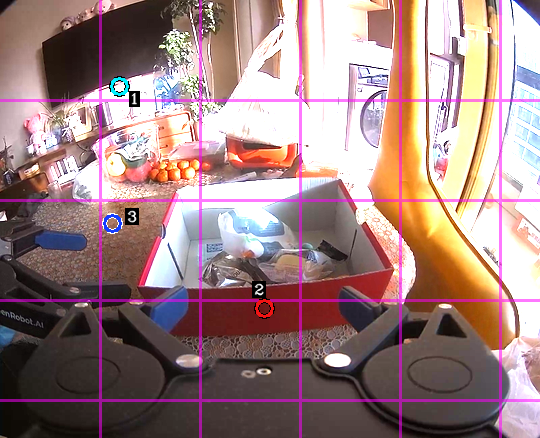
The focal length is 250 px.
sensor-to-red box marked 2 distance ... 26.7 cm
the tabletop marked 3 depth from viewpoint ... 54.2 cm
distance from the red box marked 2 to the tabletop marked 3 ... 47.9 cm
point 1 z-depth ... 161.8 cm
